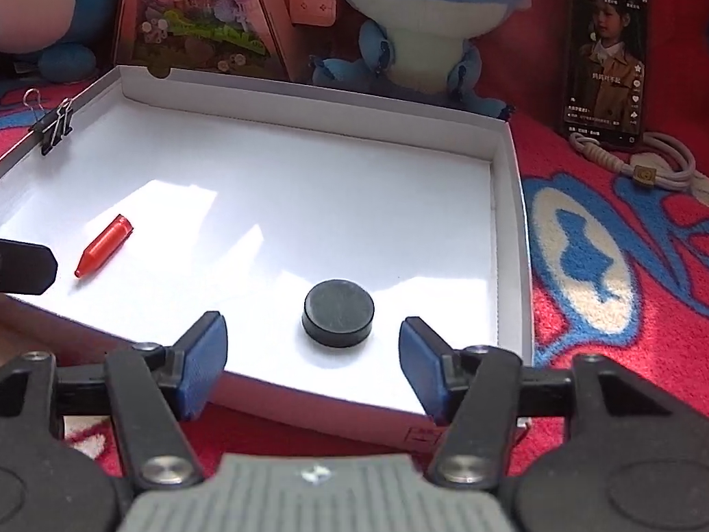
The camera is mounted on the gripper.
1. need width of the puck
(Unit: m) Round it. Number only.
0.03
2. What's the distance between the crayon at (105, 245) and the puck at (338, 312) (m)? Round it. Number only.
0.13
